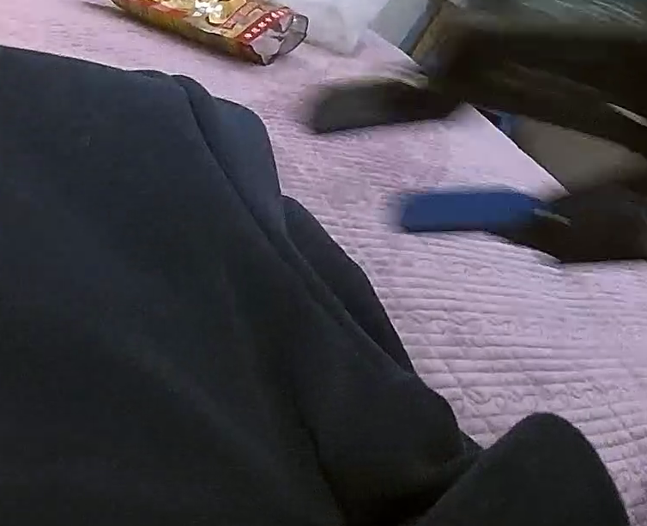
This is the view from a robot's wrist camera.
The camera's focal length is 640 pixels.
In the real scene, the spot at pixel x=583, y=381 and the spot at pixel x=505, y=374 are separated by 7.6 centimeters, point to point.
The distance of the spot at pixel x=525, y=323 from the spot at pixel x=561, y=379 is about 5.7 centimeters.
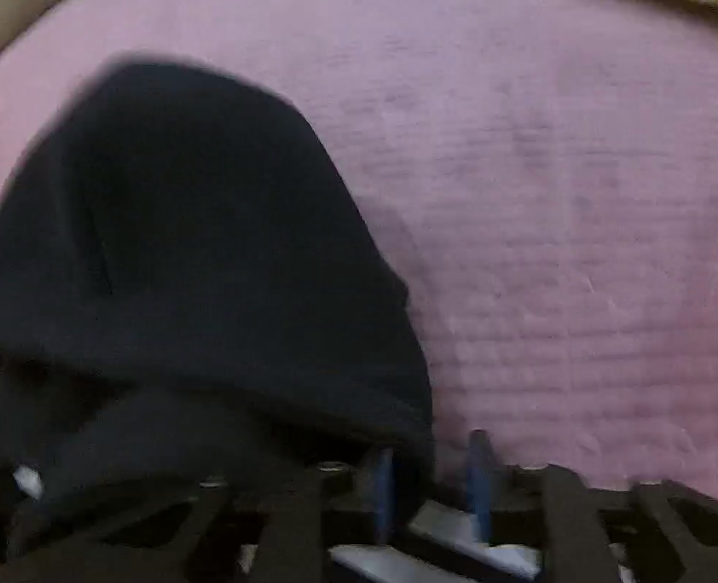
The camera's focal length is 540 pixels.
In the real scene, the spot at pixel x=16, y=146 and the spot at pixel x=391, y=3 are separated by 42.8 centimeters, point to point.
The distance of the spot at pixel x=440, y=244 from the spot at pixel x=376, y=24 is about 26.6 centimeters.
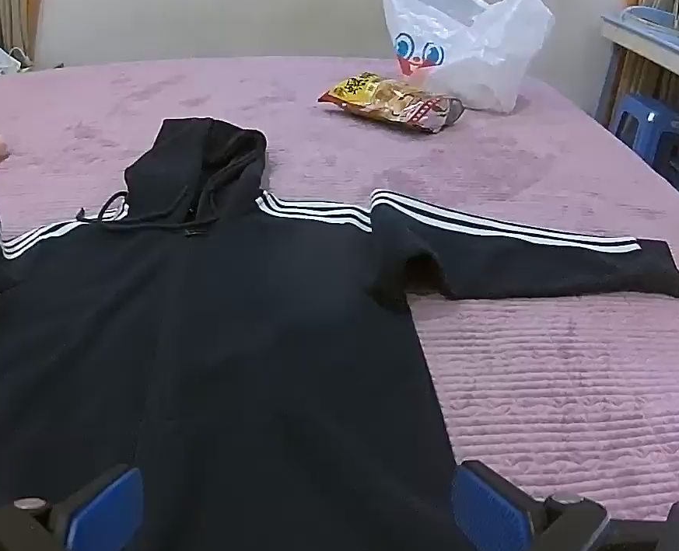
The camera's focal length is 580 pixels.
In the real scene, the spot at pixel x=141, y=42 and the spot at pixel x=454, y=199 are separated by 181.7 centimeters, point to point.
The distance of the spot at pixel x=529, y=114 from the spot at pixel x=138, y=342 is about 109.2 centimeters.
